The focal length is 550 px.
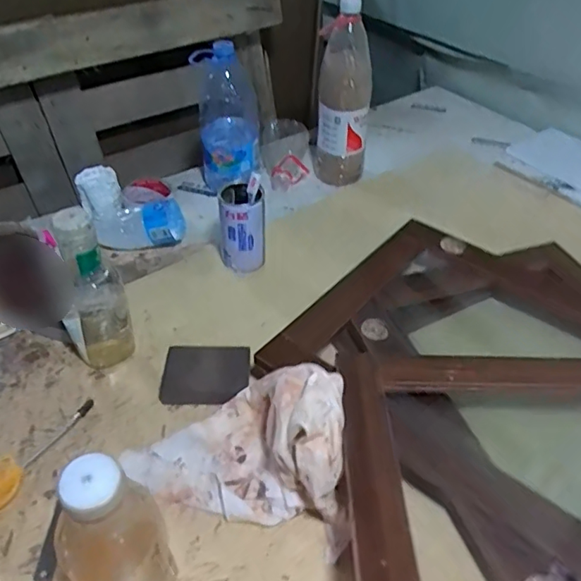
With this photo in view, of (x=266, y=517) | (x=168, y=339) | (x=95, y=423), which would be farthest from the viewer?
(x=168, y=339)

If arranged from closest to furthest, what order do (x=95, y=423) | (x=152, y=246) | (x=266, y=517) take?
(x=266, y=517) < (x=95, y=423) < (x=152, y=246)

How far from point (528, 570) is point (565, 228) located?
23.93 inches

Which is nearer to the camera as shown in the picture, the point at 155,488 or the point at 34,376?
the point at 155,488

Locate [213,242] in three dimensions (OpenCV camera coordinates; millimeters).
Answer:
(-123, -77, 885)

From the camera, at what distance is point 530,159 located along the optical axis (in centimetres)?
110.0

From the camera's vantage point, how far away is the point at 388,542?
42.4cm

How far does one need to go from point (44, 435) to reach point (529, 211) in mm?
806

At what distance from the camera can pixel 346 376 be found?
1.824ft

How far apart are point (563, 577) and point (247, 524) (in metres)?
0.283

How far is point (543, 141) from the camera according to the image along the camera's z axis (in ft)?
3.720

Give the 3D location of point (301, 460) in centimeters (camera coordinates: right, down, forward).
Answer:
(1.0, 15.7, 50.8)

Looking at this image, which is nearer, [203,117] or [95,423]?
[95,423]

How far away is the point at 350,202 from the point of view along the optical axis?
91.7 cm

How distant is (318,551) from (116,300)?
35.2cm

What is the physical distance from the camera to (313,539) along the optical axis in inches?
20.57

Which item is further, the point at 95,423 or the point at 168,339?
the point at 168,339

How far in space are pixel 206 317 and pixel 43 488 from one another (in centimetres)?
28.5

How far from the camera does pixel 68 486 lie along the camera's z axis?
33.8 cm

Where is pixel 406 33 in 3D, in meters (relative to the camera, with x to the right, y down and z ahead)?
(0.298, -0.661, 1.413)

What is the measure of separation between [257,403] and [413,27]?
1167 millimetres

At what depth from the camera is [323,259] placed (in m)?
0.811

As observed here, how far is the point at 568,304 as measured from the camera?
70.9 cm
